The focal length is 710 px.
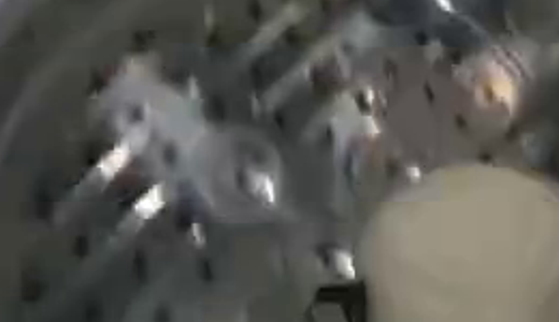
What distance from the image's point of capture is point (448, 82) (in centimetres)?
35.1

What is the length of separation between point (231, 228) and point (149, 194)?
37 mm

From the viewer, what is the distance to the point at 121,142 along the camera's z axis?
0.325 metres

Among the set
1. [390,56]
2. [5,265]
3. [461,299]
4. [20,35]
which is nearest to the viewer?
[461,299]

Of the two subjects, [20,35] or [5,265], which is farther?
[5,265]

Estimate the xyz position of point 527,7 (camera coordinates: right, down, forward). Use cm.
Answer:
(11.5, -7.2, 31.5)

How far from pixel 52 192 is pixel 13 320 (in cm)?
5.1

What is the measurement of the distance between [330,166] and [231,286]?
6.9cm

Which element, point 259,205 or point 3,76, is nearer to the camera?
point 3,76

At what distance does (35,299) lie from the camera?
306 millimetres

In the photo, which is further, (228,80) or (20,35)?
(228,80)

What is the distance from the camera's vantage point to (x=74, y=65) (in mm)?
328

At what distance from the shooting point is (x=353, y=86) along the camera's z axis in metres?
0.346

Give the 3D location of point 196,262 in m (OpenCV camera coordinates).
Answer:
(-0.033, 0.043, 0.319)

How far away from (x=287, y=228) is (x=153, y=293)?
2.37 inches

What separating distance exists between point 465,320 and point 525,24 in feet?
0.658

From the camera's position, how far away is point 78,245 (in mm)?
314

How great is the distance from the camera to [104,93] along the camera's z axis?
329mm

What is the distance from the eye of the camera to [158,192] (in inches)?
12.70

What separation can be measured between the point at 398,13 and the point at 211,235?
14.0 cm

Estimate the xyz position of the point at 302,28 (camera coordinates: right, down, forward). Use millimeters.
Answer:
(12, -64, 348)

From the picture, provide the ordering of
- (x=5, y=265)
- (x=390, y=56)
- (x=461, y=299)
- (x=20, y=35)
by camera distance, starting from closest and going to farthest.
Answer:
(x=461, y=299) → (x=20, y=35) → (x=5, y=265) → (x=390, y=56)

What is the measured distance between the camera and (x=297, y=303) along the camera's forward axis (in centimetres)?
32.1
